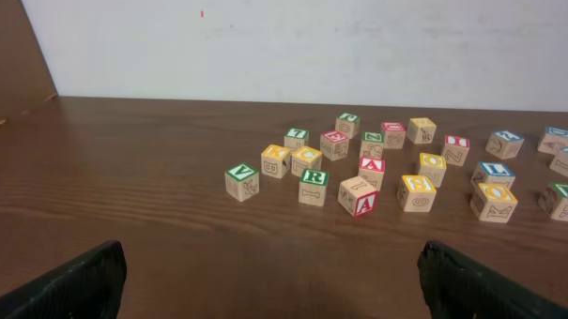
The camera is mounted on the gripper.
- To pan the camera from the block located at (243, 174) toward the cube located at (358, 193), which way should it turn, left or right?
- right
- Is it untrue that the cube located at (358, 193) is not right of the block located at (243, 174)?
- yes
